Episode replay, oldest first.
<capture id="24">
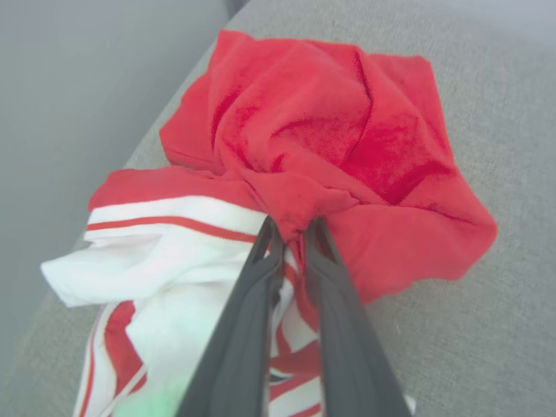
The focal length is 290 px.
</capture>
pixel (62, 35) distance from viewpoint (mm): 295
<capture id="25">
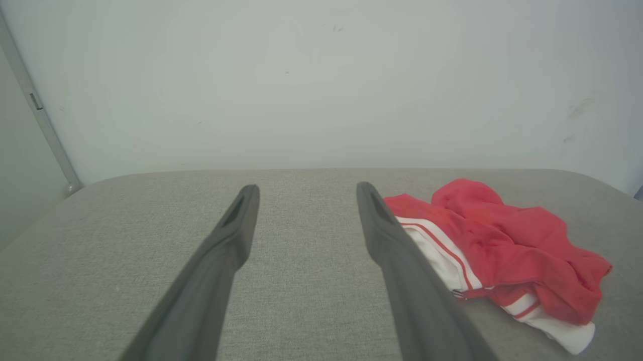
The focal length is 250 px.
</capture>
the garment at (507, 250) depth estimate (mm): 215
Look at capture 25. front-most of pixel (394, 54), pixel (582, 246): pixel (582, 246)
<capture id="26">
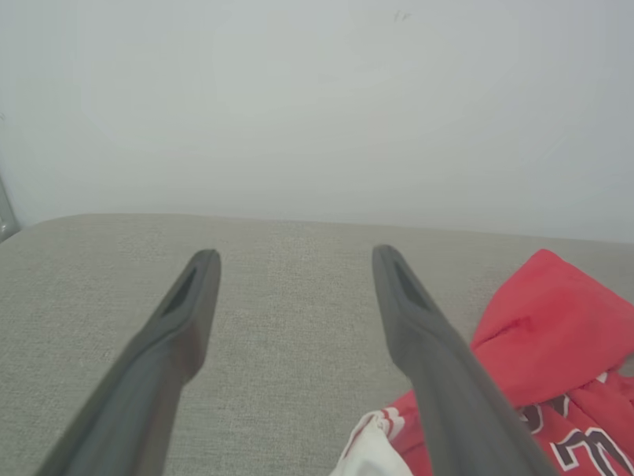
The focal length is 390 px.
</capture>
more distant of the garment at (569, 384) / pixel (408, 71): pixel (408, 71)
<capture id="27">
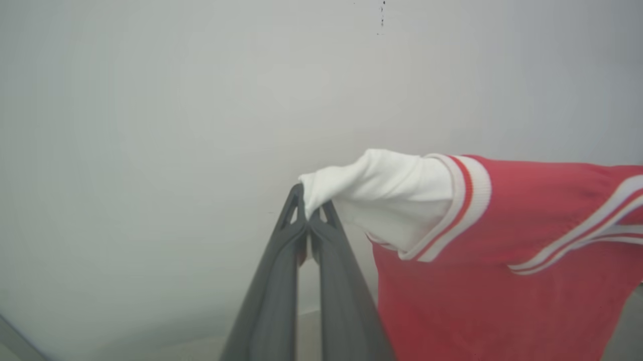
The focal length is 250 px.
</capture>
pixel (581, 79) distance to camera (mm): 523
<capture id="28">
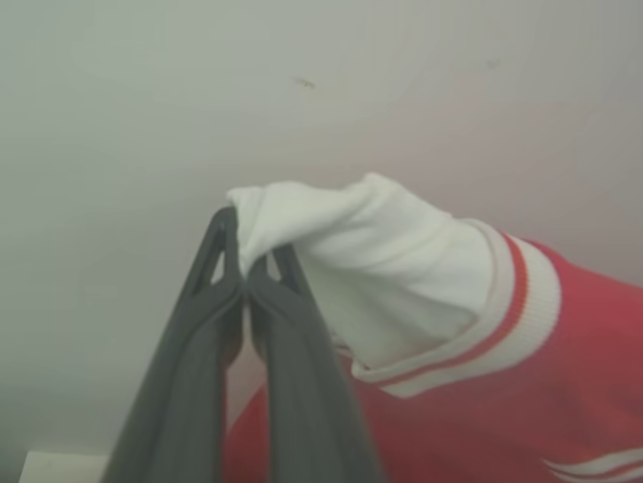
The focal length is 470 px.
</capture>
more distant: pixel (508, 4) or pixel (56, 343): pixel (56, 343)
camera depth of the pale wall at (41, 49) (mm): 174
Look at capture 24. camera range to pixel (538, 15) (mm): 293
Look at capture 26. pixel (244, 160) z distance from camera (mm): 635
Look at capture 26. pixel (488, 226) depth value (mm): 688
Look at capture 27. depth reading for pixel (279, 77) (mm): 394
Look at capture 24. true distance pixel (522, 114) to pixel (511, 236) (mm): 113
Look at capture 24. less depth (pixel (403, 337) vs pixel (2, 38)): pixel (403, 337)
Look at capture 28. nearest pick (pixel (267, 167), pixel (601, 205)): pixel (267, 167)
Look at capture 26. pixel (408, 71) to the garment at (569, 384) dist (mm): 468
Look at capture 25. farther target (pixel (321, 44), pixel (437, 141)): pixel (437, 141)
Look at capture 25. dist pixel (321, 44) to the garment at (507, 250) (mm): 493
